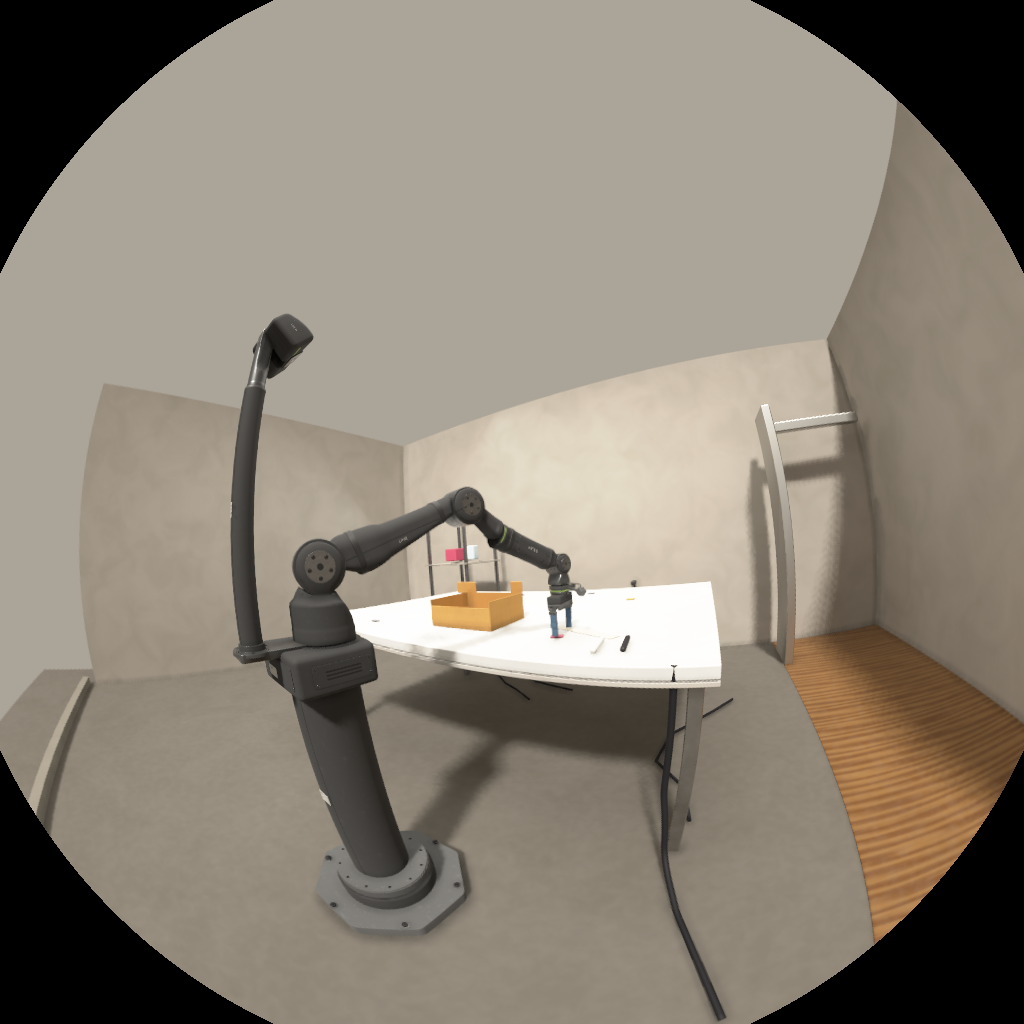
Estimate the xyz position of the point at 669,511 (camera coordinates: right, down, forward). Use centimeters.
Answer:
(137.3, -0.4, 275.3)

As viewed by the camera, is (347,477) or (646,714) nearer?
(646,714)

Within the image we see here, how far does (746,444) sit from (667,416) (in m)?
0.768

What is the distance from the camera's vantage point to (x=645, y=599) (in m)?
1.579

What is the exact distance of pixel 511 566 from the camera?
3.569 meters

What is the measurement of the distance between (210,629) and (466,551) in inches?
103.27

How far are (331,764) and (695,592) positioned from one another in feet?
5.504

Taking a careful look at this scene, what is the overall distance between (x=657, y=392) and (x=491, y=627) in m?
2.637

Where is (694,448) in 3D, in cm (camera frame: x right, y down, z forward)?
(159.6, -55.5, 265.0)

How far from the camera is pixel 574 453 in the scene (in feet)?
10.696

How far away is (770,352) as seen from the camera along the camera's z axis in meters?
2.235

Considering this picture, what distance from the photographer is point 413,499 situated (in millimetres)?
4428

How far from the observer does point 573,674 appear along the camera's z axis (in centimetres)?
80.4

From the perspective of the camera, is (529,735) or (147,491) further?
(147,491)

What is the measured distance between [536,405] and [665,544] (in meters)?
1.937

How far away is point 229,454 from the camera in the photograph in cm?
250.7

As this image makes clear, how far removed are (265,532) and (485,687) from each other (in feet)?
8.479

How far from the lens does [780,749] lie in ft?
2.952

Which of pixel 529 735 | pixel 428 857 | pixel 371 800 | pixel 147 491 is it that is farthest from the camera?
pixel 147 491

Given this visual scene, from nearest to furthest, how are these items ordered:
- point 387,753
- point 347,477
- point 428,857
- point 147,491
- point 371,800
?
point 371,800, point 428,857, point 387,753, point 147,491, point 347,477

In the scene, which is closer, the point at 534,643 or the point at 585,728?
the point at 534,643

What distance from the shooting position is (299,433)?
3235 millimetres

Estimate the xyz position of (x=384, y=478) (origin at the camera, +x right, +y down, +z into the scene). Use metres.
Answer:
(-1.685, -0.443, 4.272)
